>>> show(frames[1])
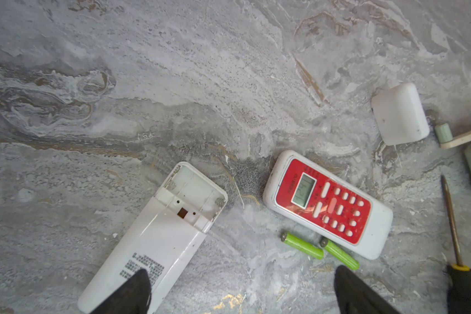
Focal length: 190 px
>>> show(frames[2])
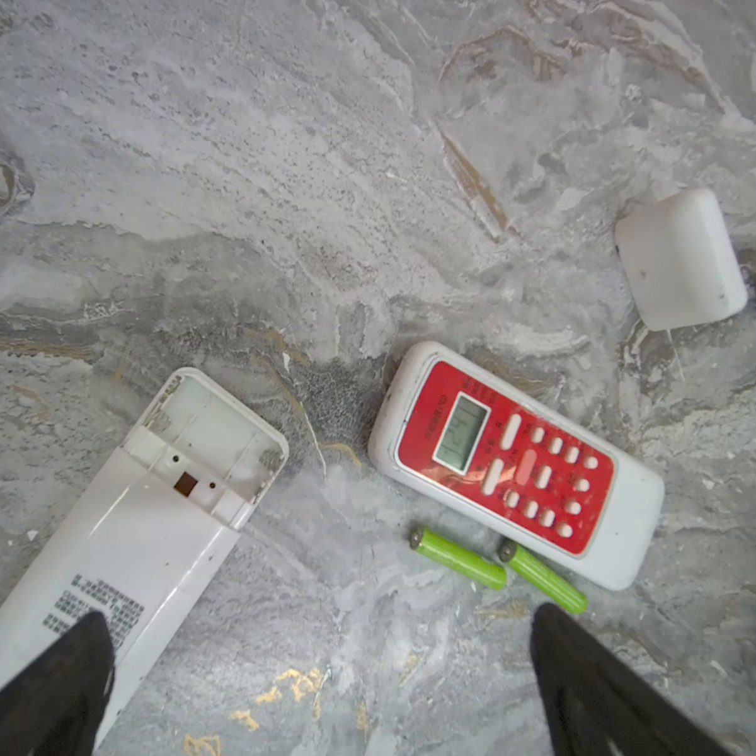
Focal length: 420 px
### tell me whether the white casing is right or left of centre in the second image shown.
right

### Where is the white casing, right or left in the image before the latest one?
right

